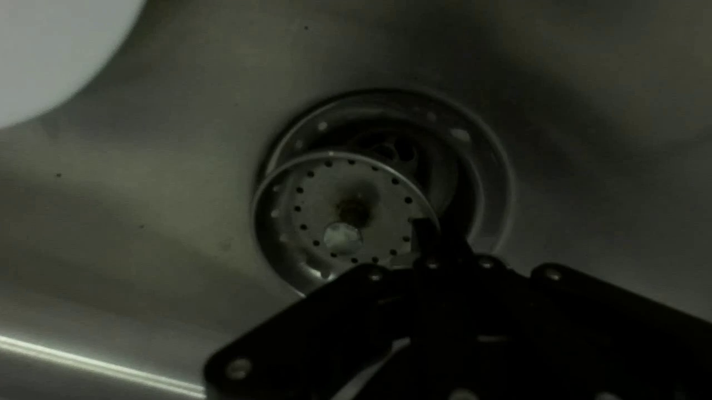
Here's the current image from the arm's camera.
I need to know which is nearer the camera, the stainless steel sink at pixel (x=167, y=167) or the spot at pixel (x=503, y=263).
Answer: The spot at pixel (x=503, y=263).
